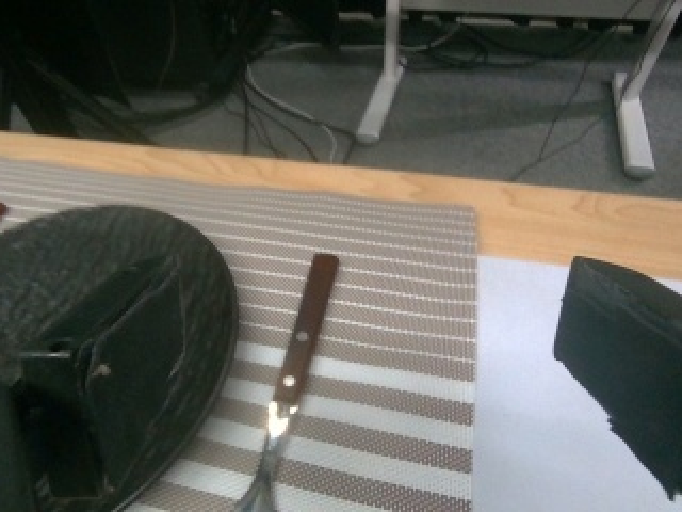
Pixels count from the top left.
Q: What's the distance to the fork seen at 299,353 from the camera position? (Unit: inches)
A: Roughly 9.7 inches.
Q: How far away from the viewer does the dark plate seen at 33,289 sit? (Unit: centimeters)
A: Roughly 27.8 centimeters.
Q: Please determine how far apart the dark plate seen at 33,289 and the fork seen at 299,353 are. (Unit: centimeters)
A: Roughly 17.4 centimeters.
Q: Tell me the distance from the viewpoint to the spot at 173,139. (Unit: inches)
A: Roughly 58.6 inches.
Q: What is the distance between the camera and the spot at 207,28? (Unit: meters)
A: Roughly 1.431 meters.
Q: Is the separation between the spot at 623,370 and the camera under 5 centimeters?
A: No.
